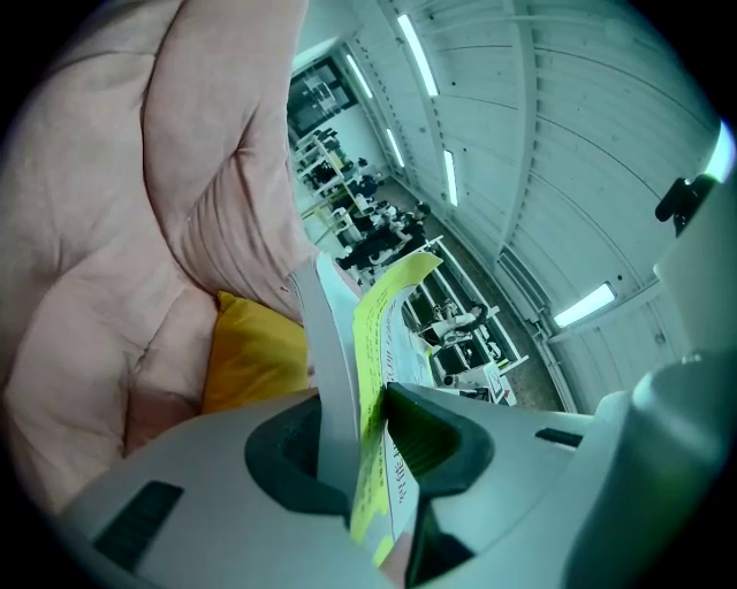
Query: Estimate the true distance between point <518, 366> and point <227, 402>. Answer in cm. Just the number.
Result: 413.1
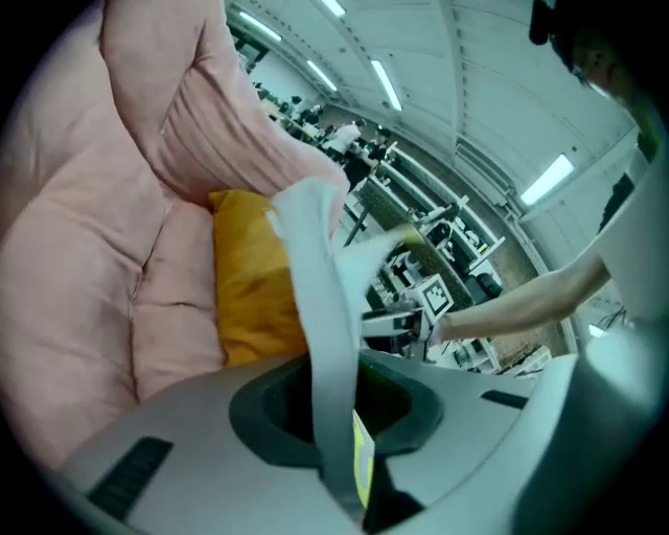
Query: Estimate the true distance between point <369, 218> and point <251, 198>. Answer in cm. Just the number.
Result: 381.6
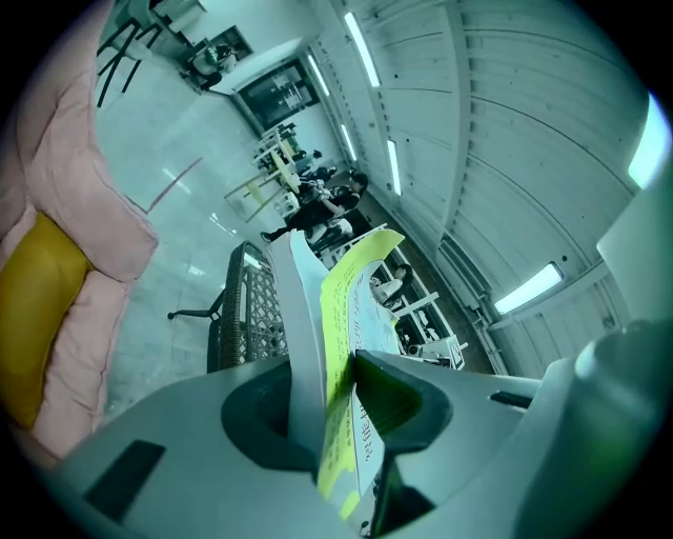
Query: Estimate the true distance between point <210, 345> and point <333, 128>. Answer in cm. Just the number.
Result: 609.2
